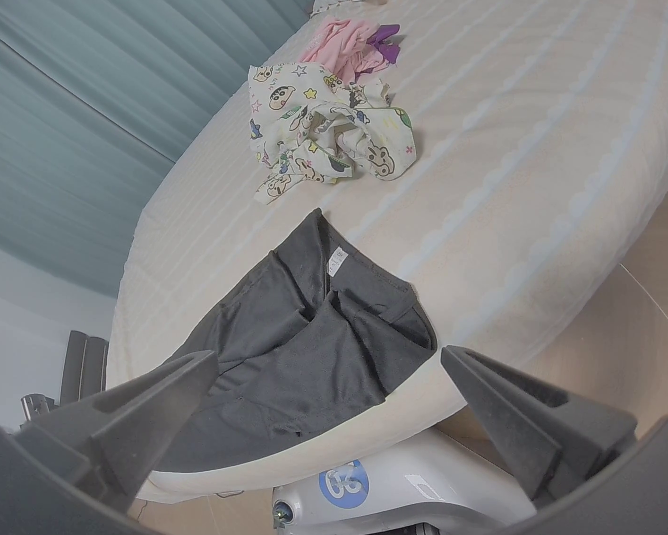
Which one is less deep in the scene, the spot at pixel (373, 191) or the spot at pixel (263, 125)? The spot at pixel (373, 191).
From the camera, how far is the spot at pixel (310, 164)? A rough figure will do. 30 centimeters.
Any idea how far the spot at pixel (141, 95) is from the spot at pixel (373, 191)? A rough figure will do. 168 centimeters.
